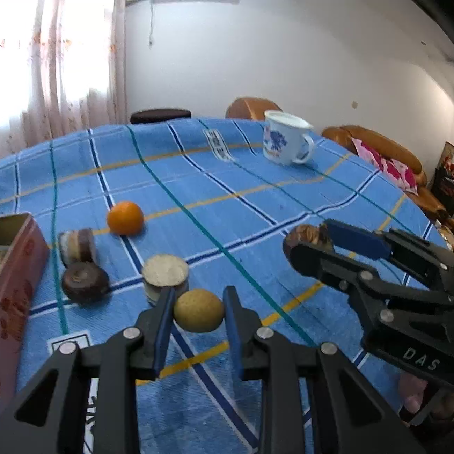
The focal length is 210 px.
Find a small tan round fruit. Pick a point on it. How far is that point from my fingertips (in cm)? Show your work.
Where the fingertips would meet: at (198, 294), depth ~ 13.1 cm
Small tan round fruit: at (197, 311), depth ~ 10.2 cm
Ahead = object depth - fingertip depth = 10.2 - 13.1 = -2.9 cm
Right of the fingertips ~ 0.0 cm
Down from the fingertips ~ 0.1 cm
Straight-line distance = sqrt(ahead**2 + right**2 + down**2) = sqrt((-2.9)**2 + 0.0**2 + 0.1**2) = 2.9 cm
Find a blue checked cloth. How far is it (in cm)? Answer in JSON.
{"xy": [240, 200], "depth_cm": 26.7}
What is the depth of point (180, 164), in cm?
34.5
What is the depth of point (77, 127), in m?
1.313
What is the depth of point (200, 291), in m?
0.111
